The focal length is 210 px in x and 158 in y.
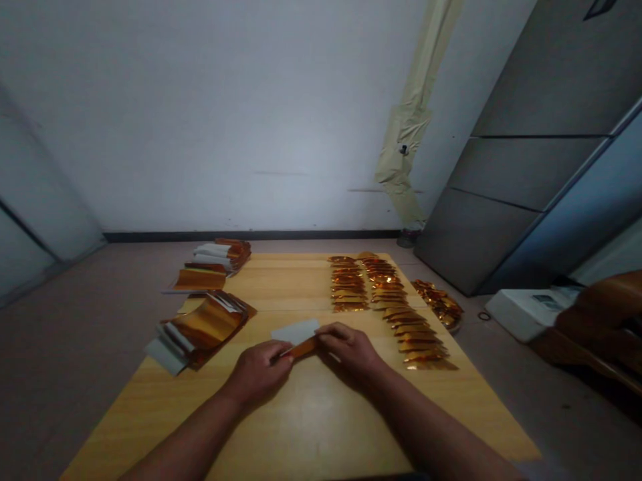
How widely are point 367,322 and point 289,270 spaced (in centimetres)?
29.1

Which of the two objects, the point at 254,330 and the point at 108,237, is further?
the point at 108,237

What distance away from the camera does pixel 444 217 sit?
51.98 inches

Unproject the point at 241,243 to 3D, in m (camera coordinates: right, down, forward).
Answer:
(-0.254, 0.014, 0.672)

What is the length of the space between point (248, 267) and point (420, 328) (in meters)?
0.50

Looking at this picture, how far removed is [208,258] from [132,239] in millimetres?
1666

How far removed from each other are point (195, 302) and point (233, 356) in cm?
19.4

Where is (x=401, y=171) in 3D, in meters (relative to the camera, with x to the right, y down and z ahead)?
(0.593, -0.681, 1.541)

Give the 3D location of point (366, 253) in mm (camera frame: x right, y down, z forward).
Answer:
(163, 60, 752)

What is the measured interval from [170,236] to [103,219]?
16.87 inches

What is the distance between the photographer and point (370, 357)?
1.103 feet

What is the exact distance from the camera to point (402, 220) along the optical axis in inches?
71.60

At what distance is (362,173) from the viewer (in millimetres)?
1510

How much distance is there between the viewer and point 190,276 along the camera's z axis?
0.60 m

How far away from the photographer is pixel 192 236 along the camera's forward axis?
1831 millimetres

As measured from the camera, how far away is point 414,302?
546 mm

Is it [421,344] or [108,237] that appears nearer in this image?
[421,344]

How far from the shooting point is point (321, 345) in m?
0.38

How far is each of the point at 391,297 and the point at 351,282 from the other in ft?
0.38

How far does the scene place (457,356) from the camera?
16.18 inches
